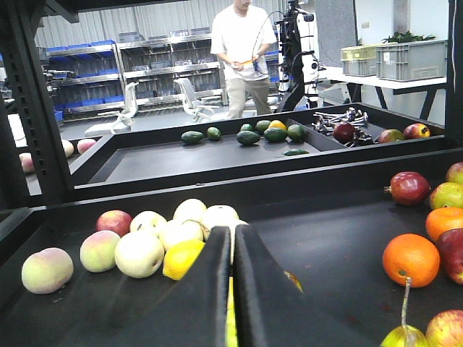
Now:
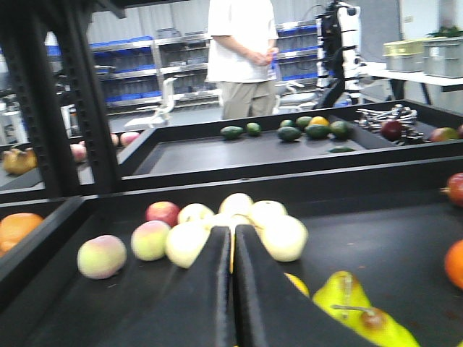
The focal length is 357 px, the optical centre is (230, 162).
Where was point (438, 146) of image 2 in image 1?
[385, 147]
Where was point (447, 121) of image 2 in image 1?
[395, 123]
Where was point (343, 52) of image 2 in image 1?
[302, 57]
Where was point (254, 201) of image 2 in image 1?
[207, 206]
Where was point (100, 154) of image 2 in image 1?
[48, 163]
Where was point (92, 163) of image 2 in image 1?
[40, 173]
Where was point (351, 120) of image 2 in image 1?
[307, 123]
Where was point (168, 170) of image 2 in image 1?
[125, 177]
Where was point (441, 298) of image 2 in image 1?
[379, 293]
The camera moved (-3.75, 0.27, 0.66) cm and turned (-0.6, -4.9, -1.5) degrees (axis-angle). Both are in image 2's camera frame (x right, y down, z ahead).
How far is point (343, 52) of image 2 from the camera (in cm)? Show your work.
Match in image 1: (302, 57)
Lens distortion: small
Without the rotation = (302, 57) rotated by (0.6, 4.9, 1.5) degrees = (338, 53)
Disparity in x = 338 - 343 = -5 px, too small to triangulate
Depth ≈ 230.8 cm
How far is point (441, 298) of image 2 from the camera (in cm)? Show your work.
Match in image 1: (379, 293)
Lens distortion: small
Without the rotation = (379, 293) rotated by (0.6, 4.9, 1.5) degrees = (412, 298)
Disparity in x = 412 - 441 = -29 px
Pixels from centre = 412 - 230 = 182 px
Depth = (focal length · move right - pixels from centre · move ahead) / disparity = (357 · (-3.75) - 182 · 0.66) / (-29) = (-1338.75 - 120.12) / (-29) = -1458.87 / (-29) = 50.3 cm
